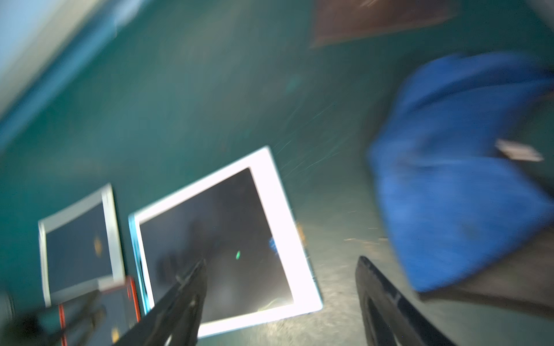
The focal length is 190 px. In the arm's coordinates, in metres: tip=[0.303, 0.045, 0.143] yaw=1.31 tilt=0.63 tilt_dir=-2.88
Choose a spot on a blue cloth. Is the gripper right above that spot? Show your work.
Blue cloth: at (462, 207)
Spot straight below the gripper: (319, 220)
Gap right in the image ≈ 0.123 m
Gap up in the image ≈ 0.023 m
Image right, in the arm's axes = (cos(yaw), sin(yaw)) = (cos(1.31), sin(1.31)) = (0.258, 0.966)
Image up, in the arm's axes = (-sin(yaw), cos(yaw)) = (-0.966, 0.258)
Move = gap right · image right + gap up · image up = 0.123 · (0.258, 0.966) + 0.023 · (-0.966, 0.258) = (0.010, 0.125) m
Goal = tip + move = (0.303, 0.045) + (0.010, 0.125) = (0.313, 0.170) m
Length of the move = √(0.010² + 0.125²) = 0.125 m
Lined up (within 0.02 m)? 0.125 ≥ 0.02, so no
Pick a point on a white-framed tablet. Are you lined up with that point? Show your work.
White-framed tablet: at (226, 220)
Spot straight below the gripper: (319, 220)
Gap right in the image ≈ -0.129 m
Gap up in the image ≈ -0.010 m
Image right, in the arm's axes = (cos(yaw), sin(yaw)) = (cos(1.31), sin(1.31)) = (0.258, 0.966)
Image up, in the arm's axes = (-sin(yaw), cos(yaw)) = (-0.966, 0.258)
Move = gap right · image right + gap up · image up = -0.129 · (0.258, 0.966) + (-0.010) · (-0.966, 0.258) = (-0.024, -0.127) m
Goal = tip + move = (0.303, 0.045) + (-0.024, -0.127) = (0.279, -0.082) m
Length of the move = √((-0.024)² + (-0.127)²) = 0.129 m
Lined up (within 0.02 m)? 0.129 ≥ 0.02, so no
